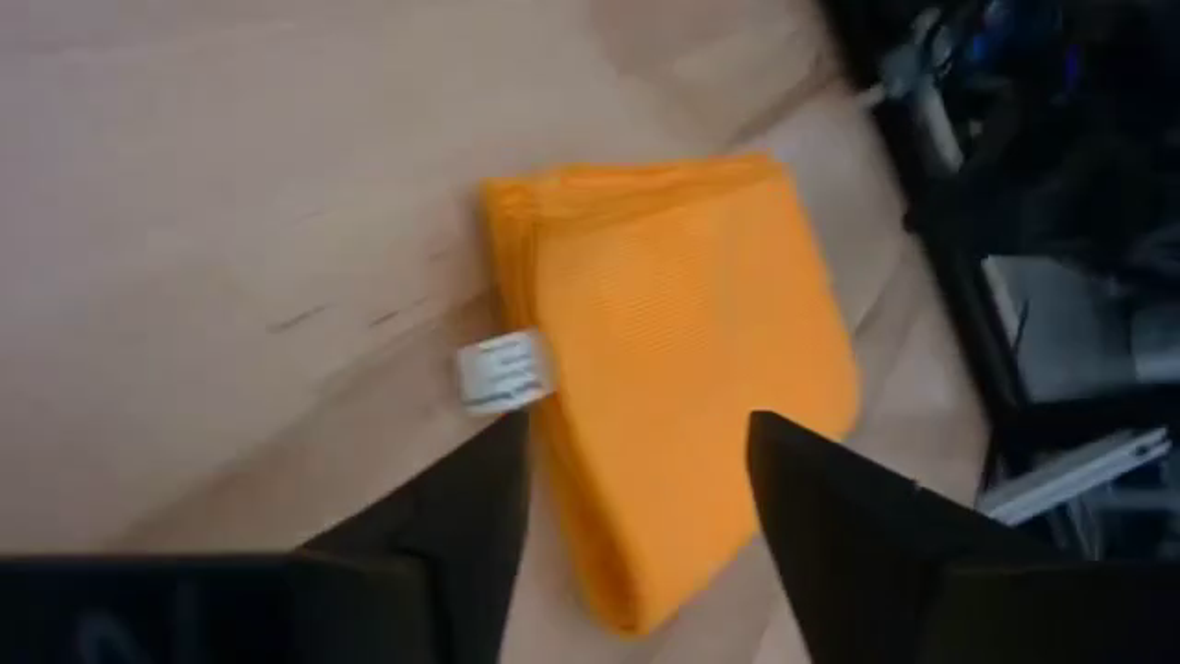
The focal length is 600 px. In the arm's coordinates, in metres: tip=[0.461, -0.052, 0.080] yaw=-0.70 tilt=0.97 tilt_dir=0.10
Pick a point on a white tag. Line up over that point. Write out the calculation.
White tag: pixel (502, 371)
Where the gripper would land: (428, 466)
Offset right in the picture: about 0.014 m
Offset up in the picture: about 0.026 m
Picture right, in the arm's axes = (cos(yaw), sin(yaw)) = (cos(-0.70), sin(-0.70)) = (0.765, -0.644)
Picture up, in the arm's axes = (-sin(yaw), cos(yaw)) = (0.644, 0.765)
Move = offset right * picture right + offset up * picture up = 0.014 * (0.765, -0.644) + 0.026 * (0.644, 0.765) = (0.027, 0.011) m
Goal = tip + move = (0.461, -0.052) + (0.027, 0.011) = (0.488, -0.041) m
Length of the move = sqrt(0.027^2 + 0.011^2) = 0.029 m
Already lined up (within 0.02 m)? 0.029 >= 0.02, so no
